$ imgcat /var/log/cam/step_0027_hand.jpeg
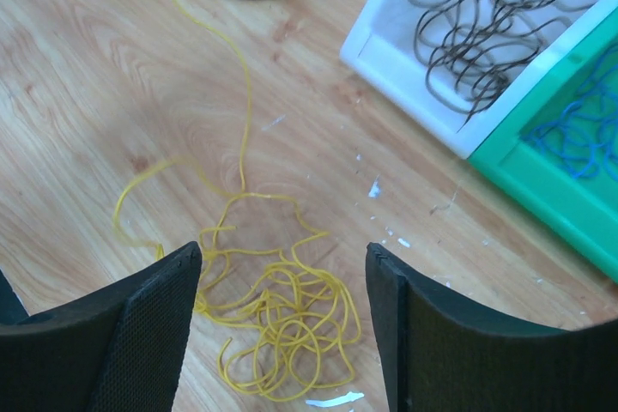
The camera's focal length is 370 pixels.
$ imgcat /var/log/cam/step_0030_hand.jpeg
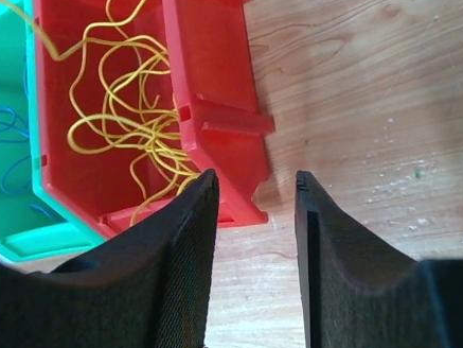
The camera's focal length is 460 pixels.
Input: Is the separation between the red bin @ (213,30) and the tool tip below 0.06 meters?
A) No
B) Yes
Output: A
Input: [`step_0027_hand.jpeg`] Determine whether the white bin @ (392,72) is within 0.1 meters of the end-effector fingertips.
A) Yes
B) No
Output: B
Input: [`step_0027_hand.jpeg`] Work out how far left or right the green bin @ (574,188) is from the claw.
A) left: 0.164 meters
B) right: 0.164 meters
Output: B
